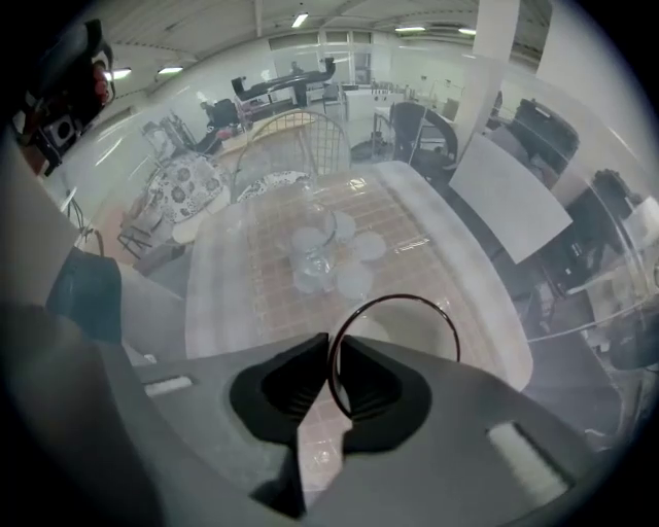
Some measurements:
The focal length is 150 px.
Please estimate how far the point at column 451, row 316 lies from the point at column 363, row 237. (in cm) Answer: Looks like 20.8 cm.
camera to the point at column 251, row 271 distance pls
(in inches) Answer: 11.1 in.
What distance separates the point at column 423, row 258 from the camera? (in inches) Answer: Close to 10.2 in.
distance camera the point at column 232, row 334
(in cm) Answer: I'd say 23.1 cm.
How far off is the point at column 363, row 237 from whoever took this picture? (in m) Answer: Somewhere near 0.290 m.
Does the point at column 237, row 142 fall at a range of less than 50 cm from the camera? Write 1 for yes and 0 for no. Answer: 0
